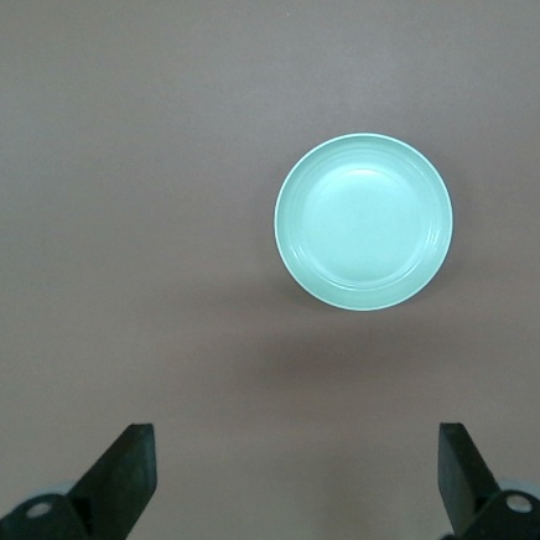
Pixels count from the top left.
To center on the green plate located at (364,224), the arm must translate right.
Aligning the fingers with the green plate located at (364,224), as seen in the wrist camera, takes a vertical move of 5.9 centimetres up.
The green plate located at (364,224) lies ahead of the gripper tips, along the gripper axis, by 39.5 centimetres.
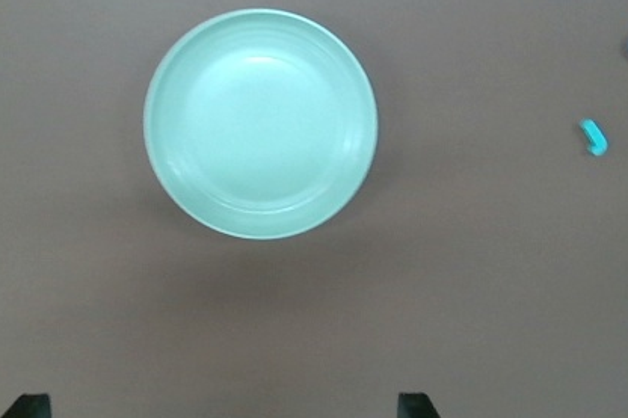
To center on the green plate located at (263,124), the arm must translate right.
Aligning the fingers with the green plate located at (263,124), as seen in the wrist camera, takes a vertical move of 8.4 centimetres up.
The green plate located at (263,124) lies ahead of the gripper tips, along the gripper axis, by 36.3 centimetres.
